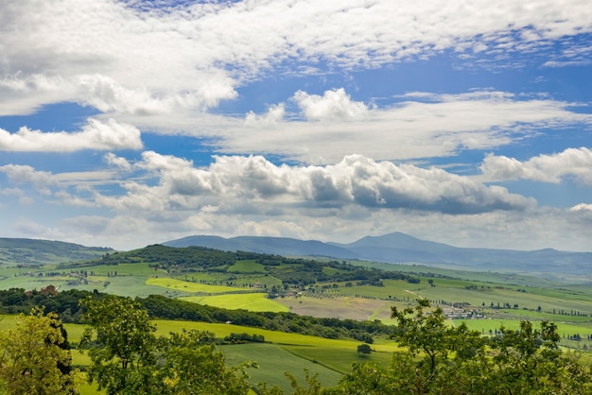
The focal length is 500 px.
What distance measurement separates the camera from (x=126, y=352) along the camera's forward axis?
150 ft

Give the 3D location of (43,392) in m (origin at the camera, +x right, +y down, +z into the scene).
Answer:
(-24.68, 19.05, 49.03)

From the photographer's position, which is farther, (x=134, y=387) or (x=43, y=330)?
(x=43, y=330)

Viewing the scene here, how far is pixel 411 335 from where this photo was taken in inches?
1726

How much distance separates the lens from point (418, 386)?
132 feet

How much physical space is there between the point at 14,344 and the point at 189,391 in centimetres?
2077

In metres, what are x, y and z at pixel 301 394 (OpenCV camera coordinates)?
(0.52, 19.74, 50.31)

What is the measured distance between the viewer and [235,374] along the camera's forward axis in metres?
43.3

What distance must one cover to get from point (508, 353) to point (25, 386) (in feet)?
147

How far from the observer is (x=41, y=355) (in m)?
50.2

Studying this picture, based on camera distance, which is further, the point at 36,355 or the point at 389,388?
the point at 36,355

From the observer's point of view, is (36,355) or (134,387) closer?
(134,387)

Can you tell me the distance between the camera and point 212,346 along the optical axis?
145 feet

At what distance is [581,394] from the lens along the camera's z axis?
36.6 meters

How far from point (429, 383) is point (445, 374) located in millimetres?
1535

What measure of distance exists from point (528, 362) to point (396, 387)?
36.7ft

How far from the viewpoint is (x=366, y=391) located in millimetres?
42688

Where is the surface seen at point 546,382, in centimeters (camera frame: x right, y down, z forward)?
(1992, 1472, 4003)

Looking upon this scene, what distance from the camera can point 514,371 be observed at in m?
40.8

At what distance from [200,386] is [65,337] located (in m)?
37.2

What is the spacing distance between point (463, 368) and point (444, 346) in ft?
7.46
